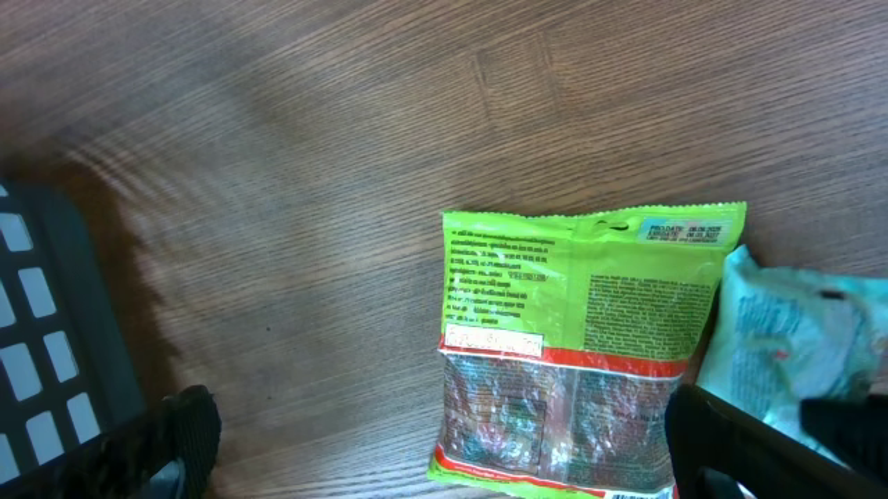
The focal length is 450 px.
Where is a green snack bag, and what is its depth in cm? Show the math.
Position in the image: (577, 291)
Opposite edges: (441, 338), (690, 353)
Apparent span = √((690 − 441)² + (353 − 338)²) = 249 px
True span ≈ 12.2 cm
Distance from the camera = focal length × true span / apparent span = 450 × 12.2 / 249 = 22.0 cm
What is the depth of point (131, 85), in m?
0.270
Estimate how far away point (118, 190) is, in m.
0.280
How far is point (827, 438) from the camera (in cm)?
20.3
